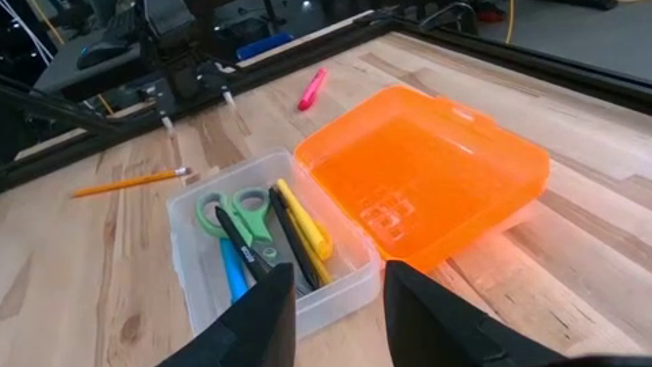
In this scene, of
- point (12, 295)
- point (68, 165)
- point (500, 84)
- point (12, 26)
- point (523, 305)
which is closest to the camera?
point (523, 305)

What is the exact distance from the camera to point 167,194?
0.513m

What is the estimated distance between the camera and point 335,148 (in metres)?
0.466

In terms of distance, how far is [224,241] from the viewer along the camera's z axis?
37.1 centimetres

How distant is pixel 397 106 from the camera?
0.462 meters

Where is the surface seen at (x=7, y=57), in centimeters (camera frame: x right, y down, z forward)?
(-221.7, -87.9, 291.2)

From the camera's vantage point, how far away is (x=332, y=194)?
16.43 inches

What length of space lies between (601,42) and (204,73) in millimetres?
2445

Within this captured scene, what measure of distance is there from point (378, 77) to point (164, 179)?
0.323 m

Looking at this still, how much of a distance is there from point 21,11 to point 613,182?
3625mm

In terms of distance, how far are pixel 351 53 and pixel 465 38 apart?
0.626ft

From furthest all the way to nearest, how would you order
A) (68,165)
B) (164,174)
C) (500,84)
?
(68,165) → (164,174) → (500,84)

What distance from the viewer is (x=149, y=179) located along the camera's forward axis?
55.1 centimetres

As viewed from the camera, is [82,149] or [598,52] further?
[598,52]

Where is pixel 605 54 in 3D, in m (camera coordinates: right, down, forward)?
(1.401, -0.647, 2.327)

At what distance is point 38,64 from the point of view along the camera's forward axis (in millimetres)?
3016

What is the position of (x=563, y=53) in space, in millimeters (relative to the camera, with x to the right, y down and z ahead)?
(1272, -699, 2476)

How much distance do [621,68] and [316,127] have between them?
7.203 ft

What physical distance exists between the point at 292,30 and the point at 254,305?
3.626 metres

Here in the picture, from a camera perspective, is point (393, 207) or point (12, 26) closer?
point (393, 207)

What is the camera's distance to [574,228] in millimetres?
313

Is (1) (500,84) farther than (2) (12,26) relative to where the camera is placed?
No

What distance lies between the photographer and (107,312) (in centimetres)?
36.3
